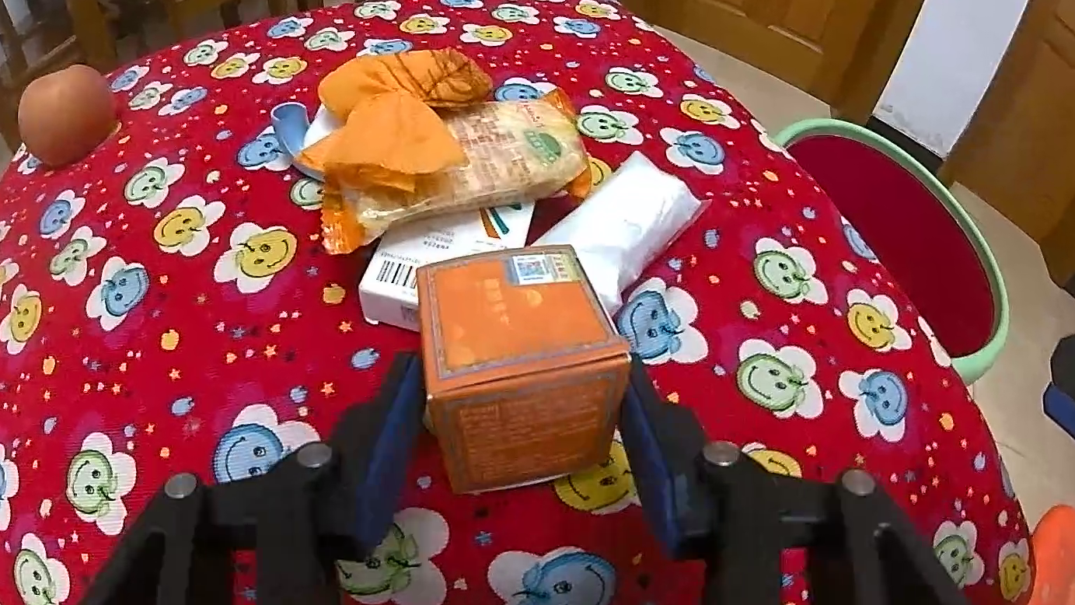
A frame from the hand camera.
> Would you mind estimating how wide the orange box is (centimetres)?
4.3 cm
> For this image, determine the depth of the smiley-patterned tablecloth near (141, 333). (Unit: centimetres)
14.3 cm
> Which is farther away in this picture, the white plastic packet or the orange box?
The white plastic packet
